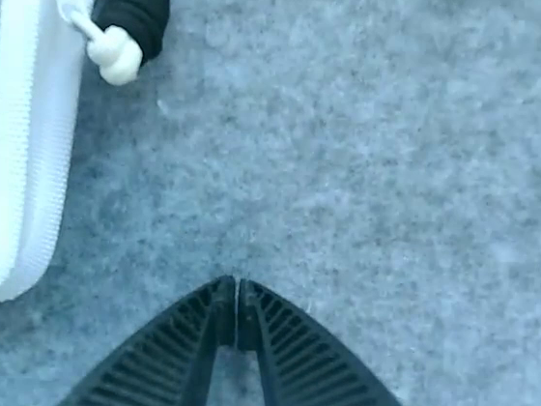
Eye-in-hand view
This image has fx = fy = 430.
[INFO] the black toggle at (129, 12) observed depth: 0.12 m
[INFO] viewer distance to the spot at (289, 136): 0.14 m
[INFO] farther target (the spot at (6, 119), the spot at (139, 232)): The spot at (139, 232)
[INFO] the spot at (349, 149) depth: 0.13 m
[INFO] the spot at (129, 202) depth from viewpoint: 0.14 m
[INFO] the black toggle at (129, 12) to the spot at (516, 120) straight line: 0.12 m
